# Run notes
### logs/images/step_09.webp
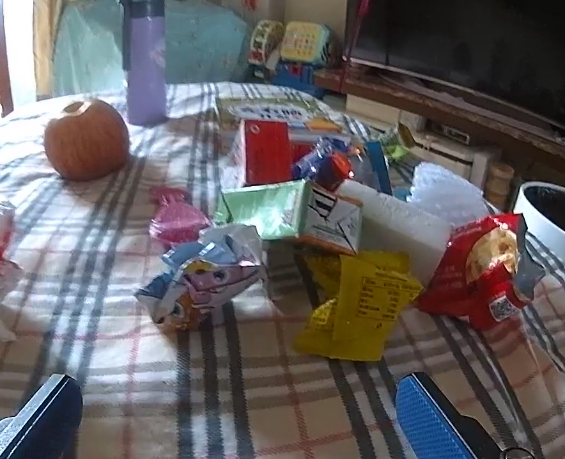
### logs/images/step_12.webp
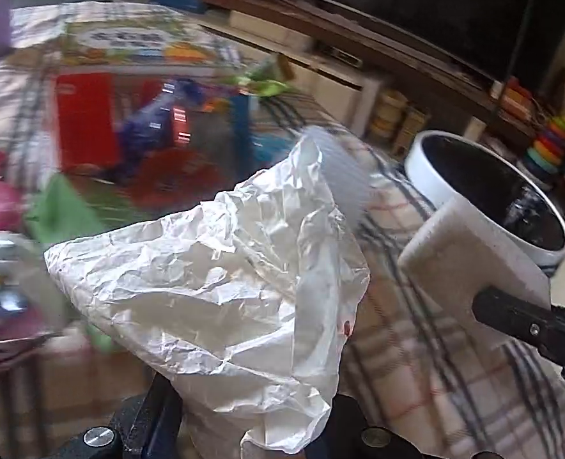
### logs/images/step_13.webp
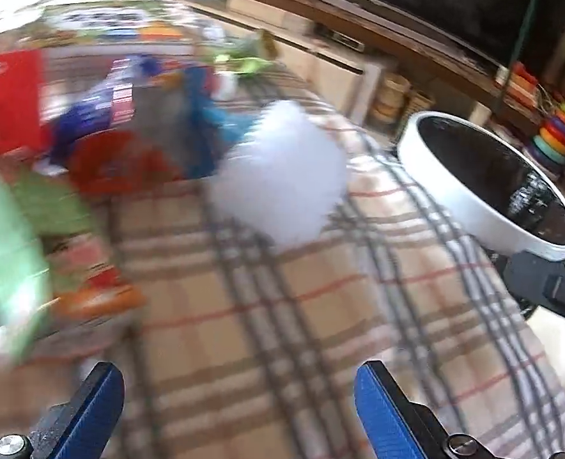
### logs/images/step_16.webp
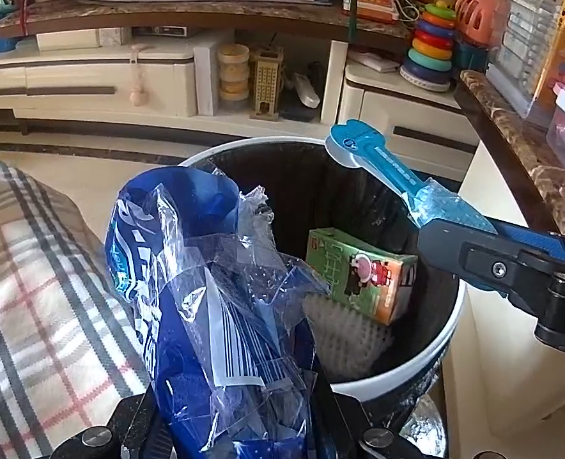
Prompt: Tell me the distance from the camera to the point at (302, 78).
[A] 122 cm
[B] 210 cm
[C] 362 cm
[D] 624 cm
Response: A

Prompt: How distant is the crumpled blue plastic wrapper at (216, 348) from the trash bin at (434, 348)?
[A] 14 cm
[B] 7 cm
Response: A

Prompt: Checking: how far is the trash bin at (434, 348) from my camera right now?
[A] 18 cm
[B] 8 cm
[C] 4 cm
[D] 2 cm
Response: A

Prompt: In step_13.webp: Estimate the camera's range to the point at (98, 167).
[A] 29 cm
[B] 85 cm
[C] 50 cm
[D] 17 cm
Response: D

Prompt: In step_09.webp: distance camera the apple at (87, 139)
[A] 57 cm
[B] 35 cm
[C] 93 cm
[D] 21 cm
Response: B

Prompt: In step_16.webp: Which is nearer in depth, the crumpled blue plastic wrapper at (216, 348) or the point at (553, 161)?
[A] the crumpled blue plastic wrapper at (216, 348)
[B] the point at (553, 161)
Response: A

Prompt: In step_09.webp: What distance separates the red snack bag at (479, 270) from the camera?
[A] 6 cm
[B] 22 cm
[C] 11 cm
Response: B

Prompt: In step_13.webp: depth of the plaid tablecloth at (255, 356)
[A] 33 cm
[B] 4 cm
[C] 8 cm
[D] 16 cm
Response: D

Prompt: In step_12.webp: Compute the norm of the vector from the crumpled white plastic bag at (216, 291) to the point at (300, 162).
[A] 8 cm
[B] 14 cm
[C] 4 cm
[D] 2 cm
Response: C

